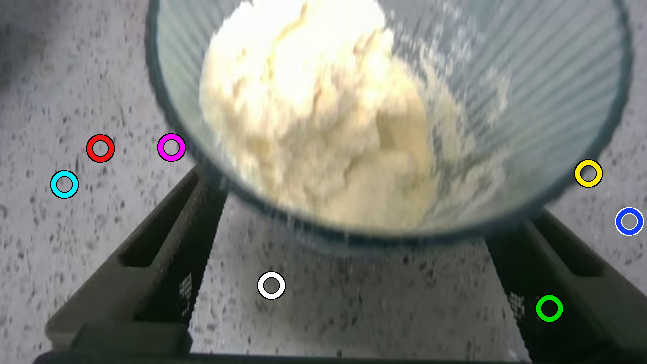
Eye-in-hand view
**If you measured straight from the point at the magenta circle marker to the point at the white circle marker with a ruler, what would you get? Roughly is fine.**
roughly 9 centimetres

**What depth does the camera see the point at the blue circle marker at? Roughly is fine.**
roughly 16 centimetres

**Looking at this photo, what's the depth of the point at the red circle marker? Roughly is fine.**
roughly 17 centimetres

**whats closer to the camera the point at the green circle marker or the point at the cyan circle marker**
the point at the green circle marker

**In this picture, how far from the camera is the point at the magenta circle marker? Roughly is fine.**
roughly 17 centimetres

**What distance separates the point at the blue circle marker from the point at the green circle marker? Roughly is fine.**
roughly 12 centimetres

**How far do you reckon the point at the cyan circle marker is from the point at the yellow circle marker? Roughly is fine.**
roughly 26 centimetres

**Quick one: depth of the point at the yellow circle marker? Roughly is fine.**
roughly 16 centimetres

